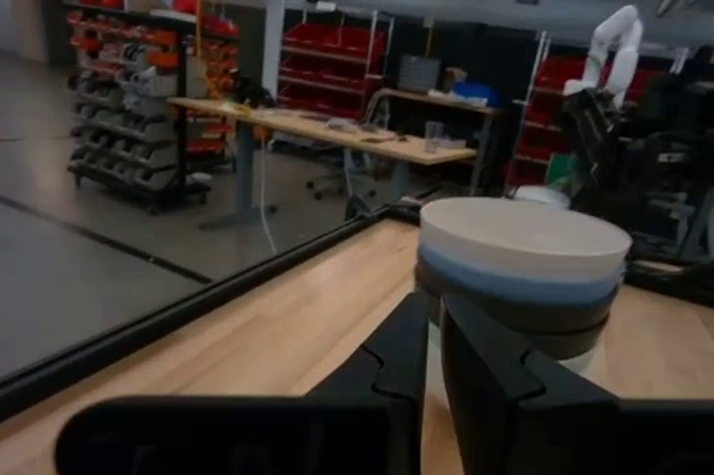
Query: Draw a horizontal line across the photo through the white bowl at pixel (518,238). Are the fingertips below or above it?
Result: below
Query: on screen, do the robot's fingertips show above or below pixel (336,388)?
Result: above
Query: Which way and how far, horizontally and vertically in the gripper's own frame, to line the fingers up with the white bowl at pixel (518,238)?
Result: right by 6.6 cm, then down by 3.8 cm
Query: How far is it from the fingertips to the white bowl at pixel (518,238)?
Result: 18.7 cm
